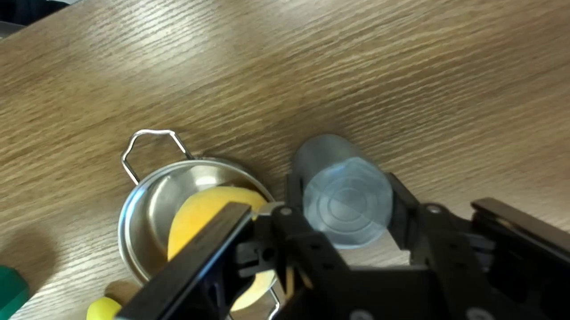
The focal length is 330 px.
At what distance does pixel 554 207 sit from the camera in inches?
9.34

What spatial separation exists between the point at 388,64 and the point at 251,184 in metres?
0.119

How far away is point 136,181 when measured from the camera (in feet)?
0.743

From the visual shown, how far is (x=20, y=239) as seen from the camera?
0.244 m

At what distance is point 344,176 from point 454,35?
131 mm

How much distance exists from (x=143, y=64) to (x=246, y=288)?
0.163 m

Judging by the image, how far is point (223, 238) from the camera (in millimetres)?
107

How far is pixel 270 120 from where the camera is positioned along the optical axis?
0.725 ft

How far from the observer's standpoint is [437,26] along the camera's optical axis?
0.205 metres

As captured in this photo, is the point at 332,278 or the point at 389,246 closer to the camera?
the point at 332,278

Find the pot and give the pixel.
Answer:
(154,208)

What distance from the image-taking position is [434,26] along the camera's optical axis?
0.671 feet

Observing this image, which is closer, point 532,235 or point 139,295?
point 139,295

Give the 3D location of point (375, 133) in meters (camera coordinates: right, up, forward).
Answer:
(0.061, 0.019, 0.223)

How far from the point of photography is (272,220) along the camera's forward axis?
0.123 meters

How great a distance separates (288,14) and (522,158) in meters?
0.187

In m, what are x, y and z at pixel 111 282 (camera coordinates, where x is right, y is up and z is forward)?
(-0.136, -0.094, 0.252)

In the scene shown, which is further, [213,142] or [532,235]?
[213,142]
